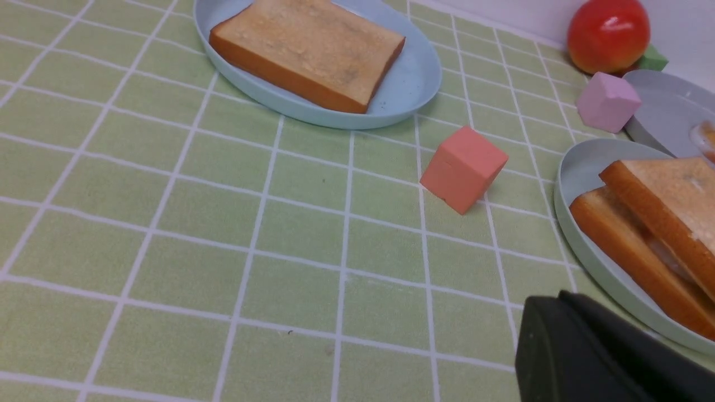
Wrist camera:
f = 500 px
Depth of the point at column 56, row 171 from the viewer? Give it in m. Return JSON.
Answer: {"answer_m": 0.260}
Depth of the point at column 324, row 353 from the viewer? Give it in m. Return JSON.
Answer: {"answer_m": 0.236}
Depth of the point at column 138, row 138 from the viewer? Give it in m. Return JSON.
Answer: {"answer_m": 0.294}
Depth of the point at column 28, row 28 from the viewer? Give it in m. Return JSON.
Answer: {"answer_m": 0.332}
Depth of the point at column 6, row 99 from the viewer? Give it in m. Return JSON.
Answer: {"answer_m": 0.283}
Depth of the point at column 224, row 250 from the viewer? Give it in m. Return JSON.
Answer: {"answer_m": 0.258}
